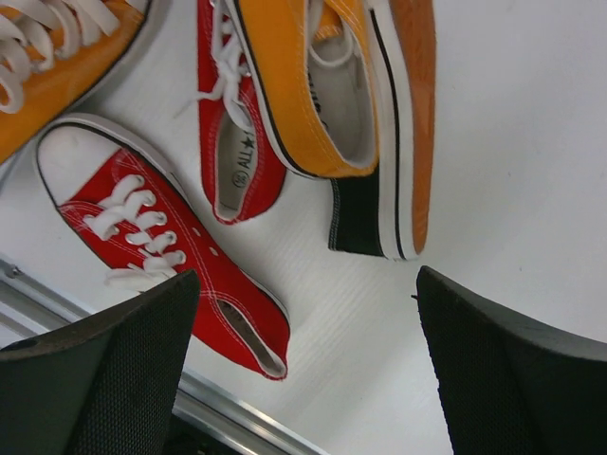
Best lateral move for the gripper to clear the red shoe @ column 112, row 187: right.
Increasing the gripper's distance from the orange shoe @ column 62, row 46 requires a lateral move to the right.
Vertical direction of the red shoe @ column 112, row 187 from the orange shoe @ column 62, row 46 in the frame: down
